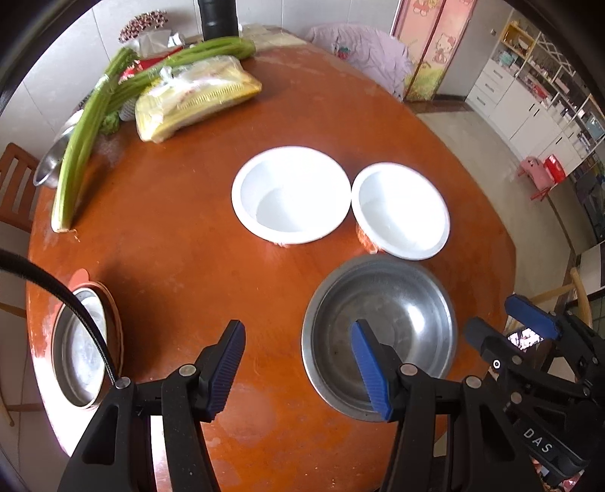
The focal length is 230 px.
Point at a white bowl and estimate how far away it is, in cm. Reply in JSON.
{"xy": [290, 195], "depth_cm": 25.3}
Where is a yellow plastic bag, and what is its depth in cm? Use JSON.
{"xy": [190, 93], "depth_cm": 26.0}
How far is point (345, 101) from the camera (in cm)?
33.9
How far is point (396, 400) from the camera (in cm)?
6.5
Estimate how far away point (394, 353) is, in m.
0.088
